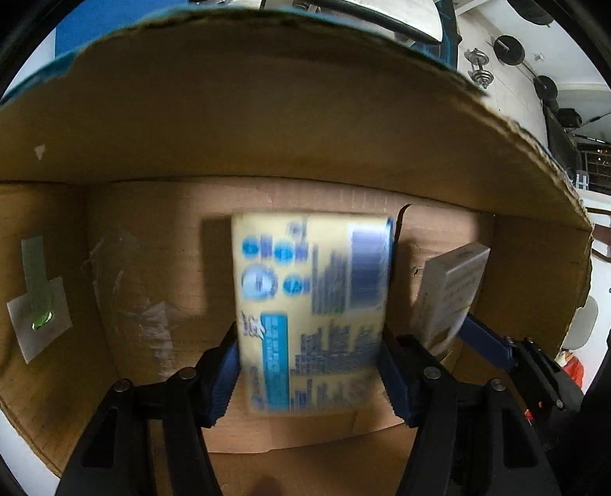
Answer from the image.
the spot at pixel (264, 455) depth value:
15.4 centimetres
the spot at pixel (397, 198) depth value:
14.8 centimetres
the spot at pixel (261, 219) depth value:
9.0 centimetres
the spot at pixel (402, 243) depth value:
15.1 centimetres
